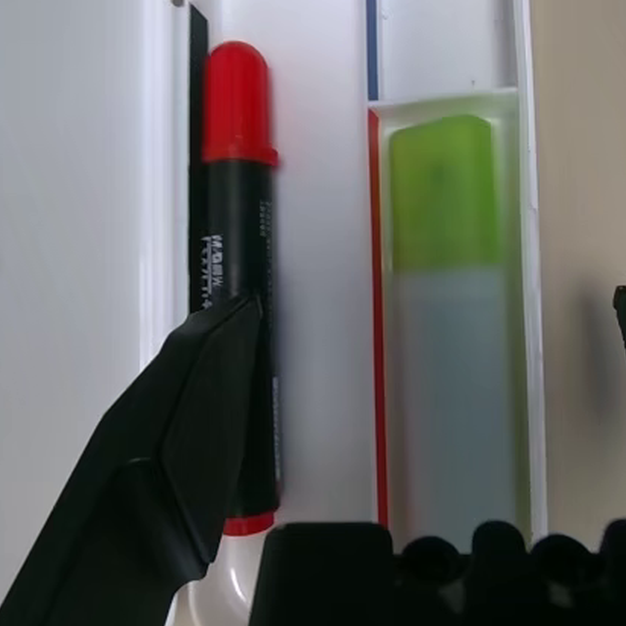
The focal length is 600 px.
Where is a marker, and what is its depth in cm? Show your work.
Position in the image: (239, 158)
Endpoints: (192, 289), (272, 289)
Span in pixels = 272 - 192 = 80 px
Real span ≈ 2.0 cm
Depth = focal length * real span / span in pixels = 600 * 2.0 / 80 = 15.0 cm
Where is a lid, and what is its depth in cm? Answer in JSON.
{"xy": [44, 301], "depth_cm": 12.6}
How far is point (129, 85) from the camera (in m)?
0.15
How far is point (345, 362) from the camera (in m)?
0.15
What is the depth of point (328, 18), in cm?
15.7
